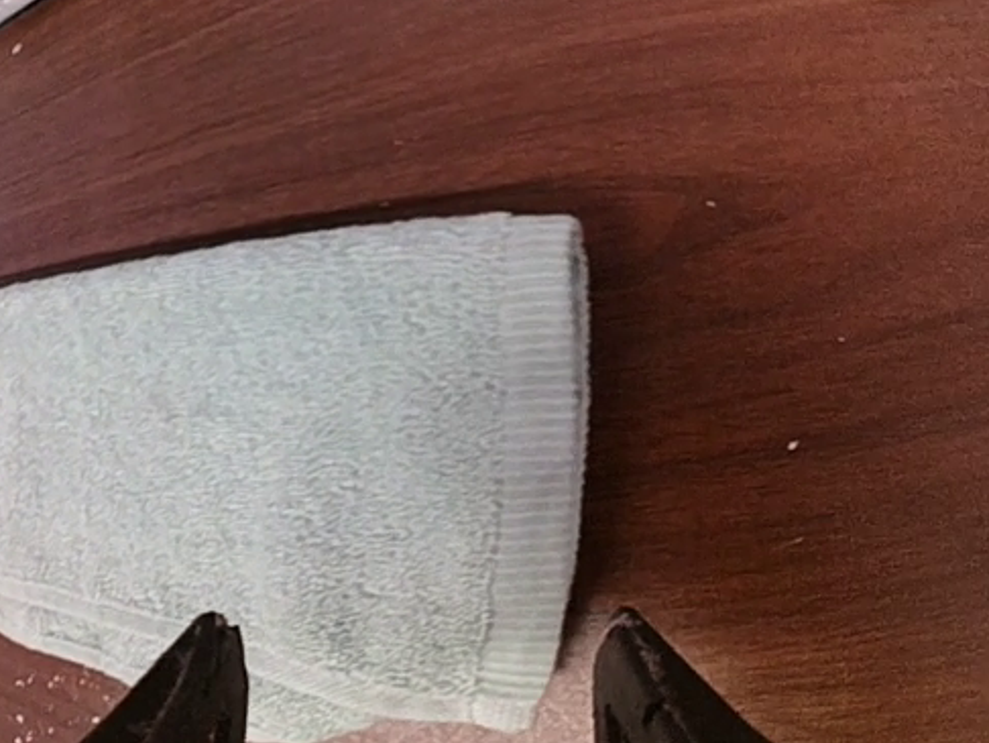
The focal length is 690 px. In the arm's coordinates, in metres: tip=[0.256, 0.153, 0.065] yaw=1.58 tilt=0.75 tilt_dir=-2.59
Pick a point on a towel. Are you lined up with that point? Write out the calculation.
Towel: pixel (310, 436)
Spot straight below the gripper: (506, 587)
Offset right in the picture ≈ -0.045 m
Offset up in the picture ≈ 0.031 m
Picture right, in the arm's axes = (cos(yaw), sin(yaw)) = (cos(1.58), sin(1.58)) = (-0.009, 1.000)
Picture up, in the arm's axes = (-sin(yaw), cos(yaw)) = (-1.000, -0.009)
Move = offset right * picture right + offset up * picture up = -0.045 * (-0.009, 1.000) + 0.031 * (-1.000, -0.009) = (-0.031, -0.045) m
New position = tip + move = (0.256, 0.153) + (-0.031, -0.045) = (0.225, 0.108) m
Length of the move = sqrt((-0.031)^2 + (-0.045)^2) = 0.055 m
Lined up (within 0.02 m)? 0.055 >= 0.02, so no
